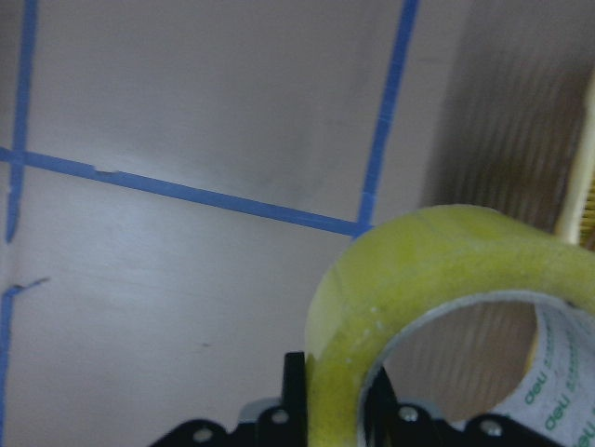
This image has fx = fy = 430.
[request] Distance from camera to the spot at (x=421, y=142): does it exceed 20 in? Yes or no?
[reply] no
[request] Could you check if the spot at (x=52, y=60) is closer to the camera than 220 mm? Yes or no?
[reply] no
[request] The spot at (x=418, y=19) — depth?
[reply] Looks like 27.4 cm.
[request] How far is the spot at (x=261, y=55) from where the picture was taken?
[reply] Roughly 28.2 cm.
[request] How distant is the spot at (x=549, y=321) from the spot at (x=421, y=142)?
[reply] Roughly 15.2 cm.
